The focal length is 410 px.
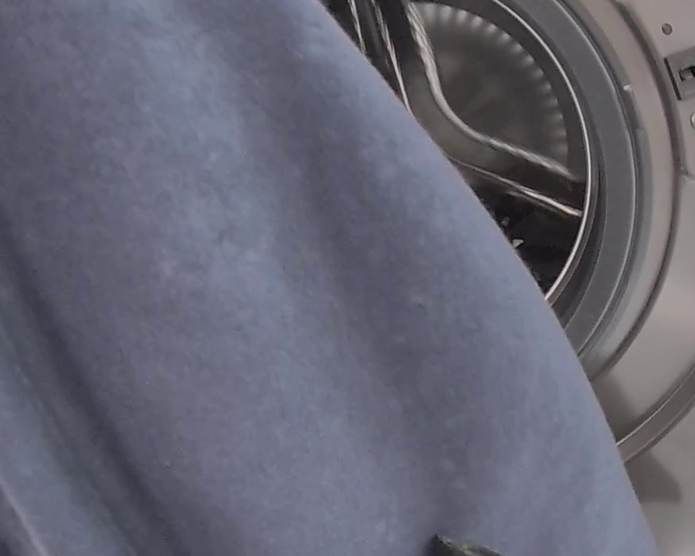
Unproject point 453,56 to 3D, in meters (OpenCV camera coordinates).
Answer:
(0.128, -0.247, 0.452)

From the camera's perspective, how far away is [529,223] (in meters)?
0.473

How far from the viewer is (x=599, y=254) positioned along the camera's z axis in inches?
7.96

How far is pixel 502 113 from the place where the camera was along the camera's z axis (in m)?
0.457

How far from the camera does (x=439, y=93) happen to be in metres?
0.448

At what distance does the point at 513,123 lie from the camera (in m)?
0.457

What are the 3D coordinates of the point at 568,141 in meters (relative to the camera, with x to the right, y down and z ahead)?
(0.248, -0.152, 0.446)

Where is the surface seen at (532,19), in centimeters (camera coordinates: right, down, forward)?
(9.0, -11.7, 17.5)

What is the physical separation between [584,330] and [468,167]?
0.291 m

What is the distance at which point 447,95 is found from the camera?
18.05 inches

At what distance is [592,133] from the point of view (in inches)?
7.89

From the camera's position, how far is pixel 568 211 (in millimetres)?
451

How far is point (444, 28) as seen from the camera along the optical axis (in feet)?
1.463
